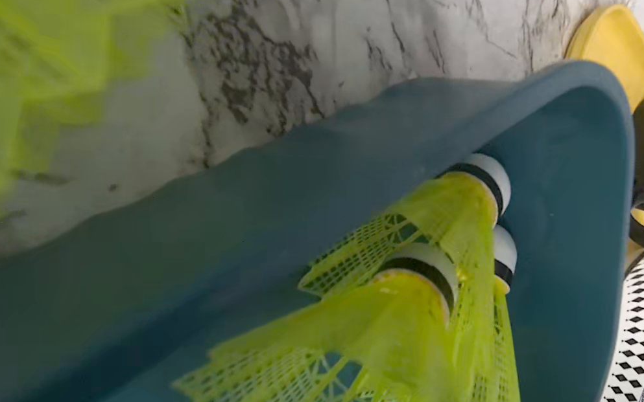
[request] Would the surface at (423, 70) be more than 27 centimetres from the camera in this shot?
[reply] no
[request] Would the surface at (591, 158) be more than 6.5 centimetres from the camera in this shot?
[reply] yes
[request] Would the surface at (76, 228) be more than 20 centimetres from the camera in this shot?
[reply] no
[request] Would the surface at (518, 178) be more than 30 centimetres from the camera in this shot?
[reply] no
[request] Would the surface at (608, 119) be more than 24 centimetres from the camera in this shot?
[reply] no
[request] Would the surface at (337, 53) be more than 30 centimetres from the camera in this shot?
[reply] no
